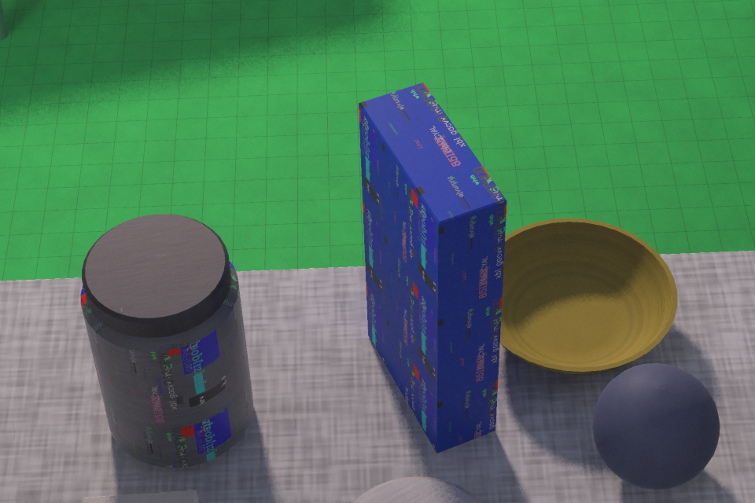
i need the depth for the jar seen at x=167, y=339
Report lengths in mm. Number only. 850
Report the depth value at the bowl seen at x=583, y=296. Report lengths in mm. Number only. 1002
Does the spot at x=219, y=309 sit beyond the 500 millimeters mark from the camera? Yes.
Answer this for the image: the ball seen at x=656, y=426 closer to the camera than the spot at x=348, y=160? Yes.
How far is the box seen at x=432, y=263 from where the picture was taken (mm)? Number only. 825
Work out how far the spot at x=352, y=295 is from the camera's viewpoint. Report lengths in mm. Number only. 1013
What's the extra depth of the spot at x=690, y=75 beyond the spot at x=610, y=447 (mm)? Number only. 1222
Give me the depth of the spot at x=253, y=337. Report lengths in mm. Number only. 992
